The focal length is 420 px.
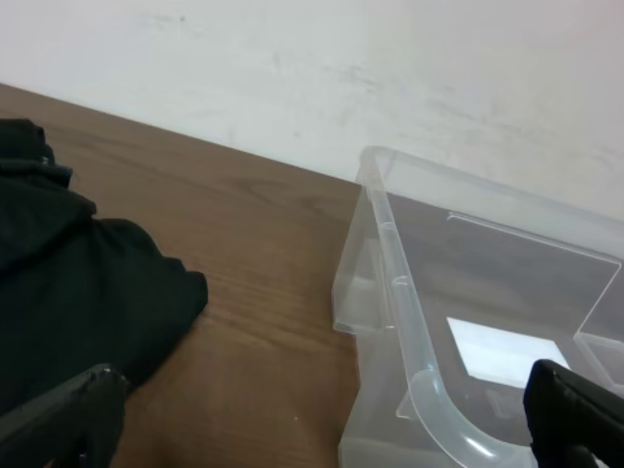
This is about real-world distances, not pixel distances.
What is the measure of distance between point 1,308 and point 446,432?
0.233 meters

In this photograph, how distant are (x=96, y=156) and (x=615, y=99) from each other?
0.679 meters

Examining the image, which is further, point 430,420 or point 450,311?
point 450,311

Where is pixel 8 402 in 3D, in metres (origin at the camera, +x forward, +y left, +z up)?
(0.198, 0.144, -0.080)

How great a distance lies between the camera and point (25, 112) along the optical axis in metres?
0.513

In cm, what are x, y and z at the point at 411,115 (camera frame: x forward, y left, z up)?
(58.2, -13.8, 16.4)

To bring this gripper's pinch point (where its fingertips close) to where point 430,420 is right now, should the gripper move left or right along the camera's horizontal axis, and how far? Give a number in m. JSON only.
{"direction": "right", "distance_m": 0.042}

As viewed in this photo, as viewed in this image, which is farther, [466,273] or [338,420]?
[466,273]

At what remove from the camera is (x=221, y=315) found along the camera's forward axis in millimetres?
337

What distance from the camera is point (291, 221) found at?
0.488 m

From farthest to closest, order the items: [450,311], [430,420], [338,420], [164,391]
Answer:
1. [450,311]
2. [338,420]
3. [164,391]
4. [430,420]

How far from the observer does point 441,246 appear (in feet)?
1.329

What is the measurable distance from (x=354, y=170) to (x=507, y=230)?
0.899 ft

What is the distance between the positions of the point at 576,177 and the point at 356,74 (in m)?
0.376

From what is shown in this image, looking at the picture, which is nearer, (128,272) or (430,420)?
(430,420)

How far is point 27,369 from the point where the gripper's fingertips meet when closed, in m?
0.190

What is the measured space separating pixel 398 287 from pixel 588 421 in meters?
0.130

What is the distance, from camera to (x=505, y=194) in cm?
37.8

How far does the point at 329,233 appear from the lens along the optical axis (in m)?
0.494

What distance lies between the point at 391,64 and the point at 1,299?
0.491m

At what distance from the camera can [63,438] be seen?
0.244 ft

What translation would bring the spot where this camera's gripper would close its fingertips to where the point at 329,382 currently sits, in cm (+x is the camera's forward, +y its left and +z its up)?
(21.8, -1.3, -7.7)

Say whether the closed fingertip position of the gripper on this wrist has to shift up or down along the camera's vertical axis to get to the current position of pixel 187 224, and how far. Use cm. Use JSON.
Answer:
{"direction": "up", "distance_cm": 4.4}

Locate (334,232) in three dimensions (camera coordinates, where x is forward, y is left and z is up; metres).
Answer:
(0.497, -0.027, 0.002)

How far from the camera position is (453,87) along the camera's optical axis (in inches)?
22.15

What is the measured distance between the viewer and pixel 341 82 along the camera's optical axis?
1.828ft

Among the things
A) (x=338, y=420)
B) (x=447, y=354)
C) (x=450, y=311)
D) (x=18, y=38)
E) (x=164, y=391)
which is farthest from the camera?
(x=18, y=38)
